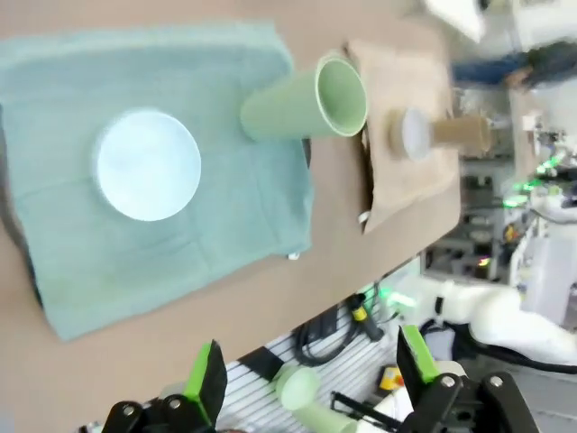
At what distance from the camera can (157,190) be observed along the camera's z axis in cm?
35.1

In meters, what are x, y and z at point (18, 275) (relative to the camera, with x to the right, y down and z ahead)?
(-0.290, 0.057, 0.270)

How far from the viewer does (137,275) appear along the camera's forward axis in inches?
14.23

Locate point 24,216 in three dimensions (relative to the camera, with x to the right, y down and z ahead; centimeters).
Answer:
(-27.6, -0.7, 27.1)

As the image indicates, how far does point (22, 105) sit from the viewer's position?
0.251m

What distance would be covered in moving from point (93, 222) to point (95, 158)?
0.071 meters

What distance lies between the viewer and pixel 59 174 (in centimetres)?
29.2

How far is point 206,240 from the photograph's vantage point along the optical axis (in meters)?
0.427

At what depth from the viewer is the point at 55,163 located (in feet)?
0.946

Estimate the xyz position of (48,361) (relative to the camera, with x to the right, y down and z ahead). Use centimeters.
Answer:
(-28.5, 16.6, 29.6)

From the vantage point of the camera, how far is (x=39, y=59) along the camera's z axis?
0.831ft

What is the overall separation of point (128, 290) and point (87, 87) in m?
0.242

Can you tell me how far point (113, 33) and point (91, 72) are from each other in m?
0.053

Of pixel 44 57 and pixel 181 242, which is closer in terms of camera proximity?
pixel 44 57

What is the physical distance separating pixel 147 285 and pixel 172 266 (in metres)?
0.041

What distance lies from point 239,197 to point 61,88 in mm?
278

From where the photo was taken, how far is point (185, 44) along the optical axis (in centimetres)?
36.8

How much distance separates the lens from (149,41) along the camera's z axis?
332 millimetres

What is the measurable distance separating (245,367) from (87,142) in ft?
1.922
